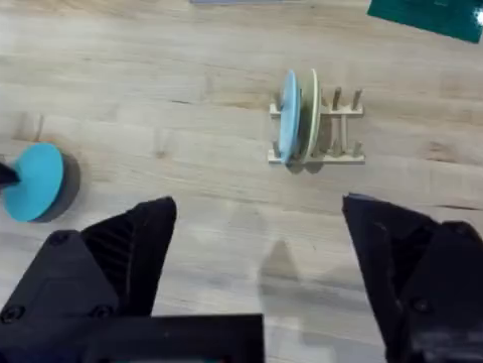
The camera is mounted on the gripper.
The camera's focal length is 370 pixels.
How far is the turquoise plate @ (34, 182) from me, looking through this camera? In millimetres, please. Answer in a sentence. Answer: The turquoise plate @ (34, 182) lies at roughly 526 millimetres from the camera.
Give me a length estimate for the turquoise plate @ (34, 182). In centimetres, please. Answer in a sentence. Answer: At full length, the turquoise plate @ (34, 182) measures close to 11.5 centimetres.
